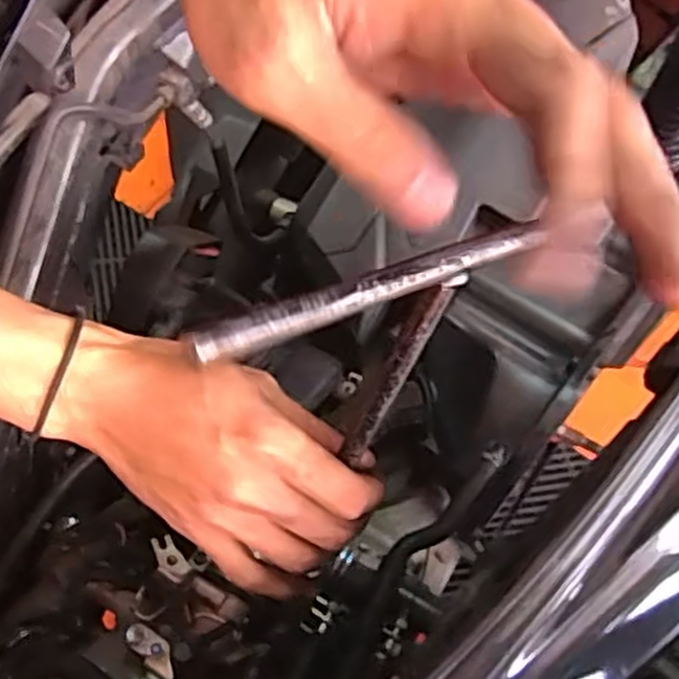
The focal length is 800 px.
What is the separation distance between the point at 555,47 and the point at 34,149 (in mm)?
325

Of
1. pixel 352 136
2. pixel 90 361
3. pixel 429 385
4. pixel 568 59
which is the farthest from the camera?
pixel 429 385

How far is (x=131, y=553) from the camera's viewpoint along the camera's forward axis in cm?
50.8

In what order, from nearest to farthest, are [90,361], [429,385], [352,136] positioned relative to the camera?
[352,136], [90,361], [429,385]

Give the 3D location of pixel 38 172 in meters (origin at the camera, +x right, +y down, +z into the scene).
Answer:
(-0.169, -0.092, 0.444)

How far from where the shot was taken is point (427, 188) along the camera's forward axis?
0.23m

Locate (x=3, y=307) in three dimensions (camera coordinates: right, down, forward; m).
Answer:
(-0.138, -0.013, 0.317)

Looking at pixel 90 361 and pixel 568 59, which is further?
pixel 90 361

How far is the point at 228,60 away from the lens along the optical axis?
222 mm

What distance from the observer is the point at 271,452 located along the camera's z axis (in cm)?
32.2

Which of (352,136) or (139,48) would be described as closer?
(352,136)

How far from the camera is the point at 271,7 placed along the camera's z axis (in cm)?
21.6

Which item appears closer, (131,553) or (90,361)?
(90,361)

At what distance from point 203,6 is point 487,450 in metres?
0.36

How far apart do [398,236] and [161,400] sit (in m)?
0.30

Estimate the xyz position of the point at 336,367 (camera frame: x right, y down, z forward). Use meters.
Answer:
(-0.004, 0.023, 0.606)

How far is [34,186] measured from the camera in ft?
1.46

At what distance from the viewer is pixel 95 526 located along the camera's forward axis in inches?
20.27

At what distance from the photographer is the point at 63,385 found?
12.89 inches

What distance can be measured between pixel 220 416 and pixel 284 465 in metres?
0.03

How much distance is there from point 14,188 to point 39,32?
3.66 inches

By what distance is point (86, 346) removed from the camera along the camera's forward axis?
1.086ft

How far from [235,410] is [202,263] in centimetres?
32.2
